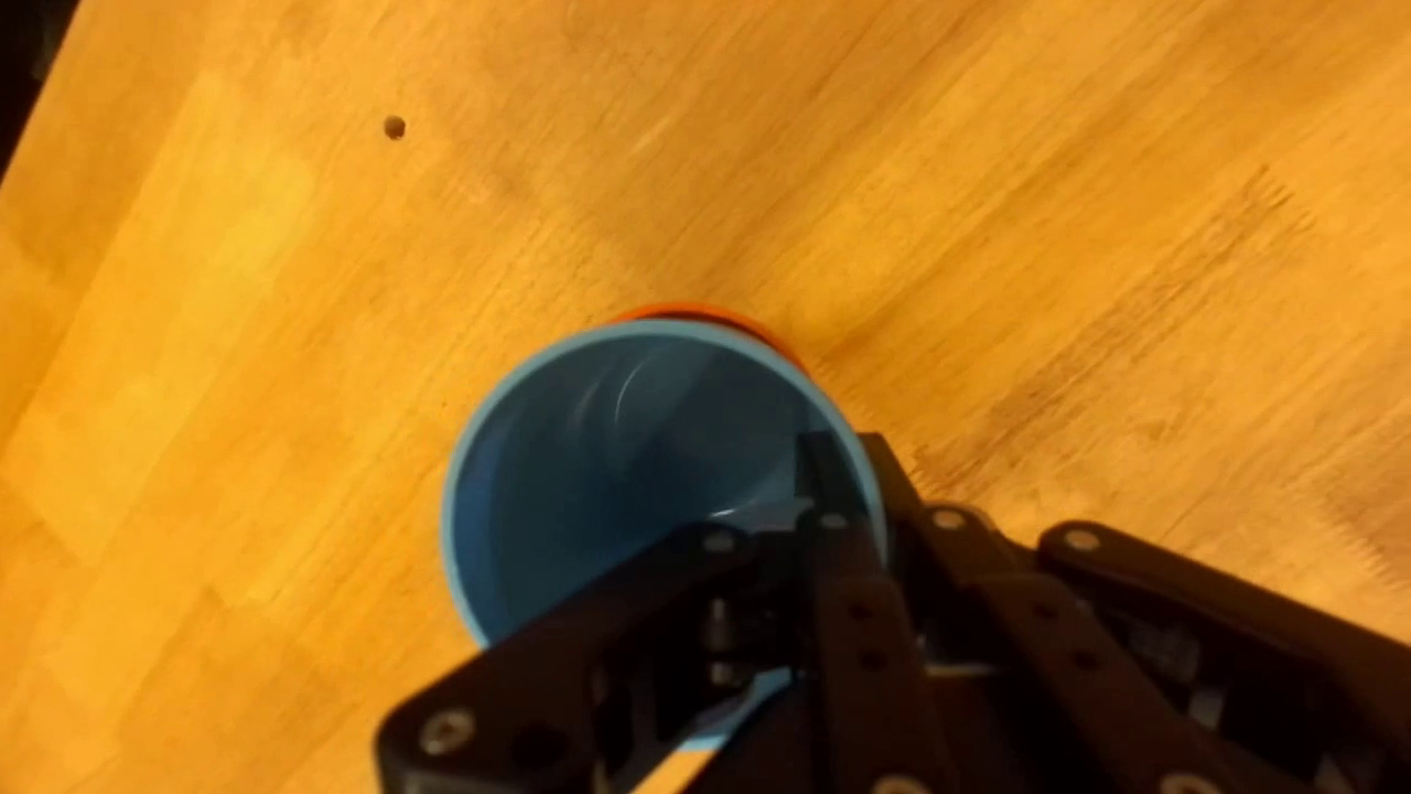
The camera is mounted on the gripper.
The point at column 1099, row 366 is 0 inches above the tabletop.
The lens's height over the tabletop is 11 inches.
